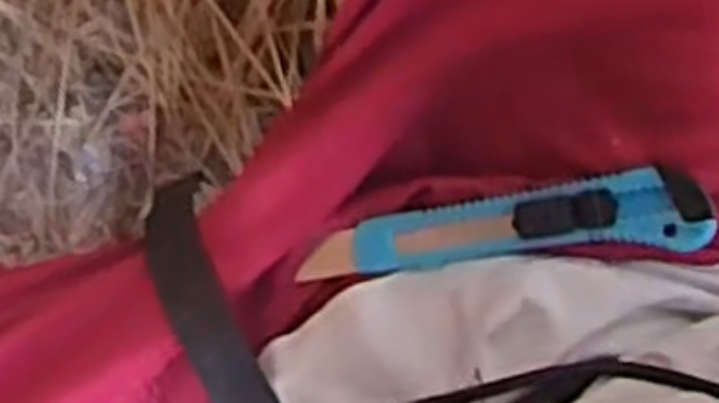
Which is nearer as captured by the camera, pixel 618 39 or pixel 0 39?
pixel 618 39

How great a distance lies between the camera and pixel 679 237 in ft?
1.64

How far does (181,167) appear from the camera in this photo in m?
0.86

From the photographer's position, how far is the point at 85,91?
853 mm

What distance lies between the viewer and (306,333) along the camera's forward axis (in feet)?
1.74

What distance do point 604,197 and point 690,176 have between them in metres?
0.04

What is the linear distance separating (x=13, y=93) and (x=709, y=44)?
521 mm

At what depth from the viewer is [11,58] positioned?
2.773 feet

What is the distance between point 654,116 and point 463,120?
76 millimetres

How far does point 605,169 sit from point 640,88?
0.04 metres

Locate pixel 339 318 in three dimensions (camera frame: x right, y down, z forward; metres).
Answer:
(-0.008, 0.046, 0.527)

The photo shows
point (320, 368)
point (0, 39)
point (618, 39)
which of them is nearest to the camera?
point (618, 39)

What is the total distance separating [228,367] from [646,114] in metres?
0.19

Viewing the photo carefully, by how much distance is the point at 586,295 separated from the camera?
504 mm

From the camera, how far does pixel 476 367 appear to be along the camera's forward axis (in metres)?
0.51

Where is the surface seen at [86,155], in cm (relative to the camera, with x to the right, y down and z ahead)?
(-17.8, -3.1, 86.8)

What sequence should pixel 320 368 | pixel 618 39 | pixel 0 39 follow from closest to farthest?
pixel 618 39 → pixel 320 368 → pixel 0 39

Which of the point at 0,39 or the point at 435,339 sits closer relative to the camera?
the point at 435,339

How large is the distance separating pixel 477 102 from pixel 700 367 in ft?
0.43

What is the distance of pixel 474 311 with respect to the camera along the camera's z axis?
51.3 centimetres

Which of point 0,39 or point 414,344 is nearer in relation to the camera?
point 414,344

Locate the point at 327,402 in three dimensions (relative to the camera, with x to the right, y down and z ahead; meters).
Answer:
(-0.013, 0.079, 0.523)

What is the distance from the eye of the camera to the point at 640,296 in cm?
51.6
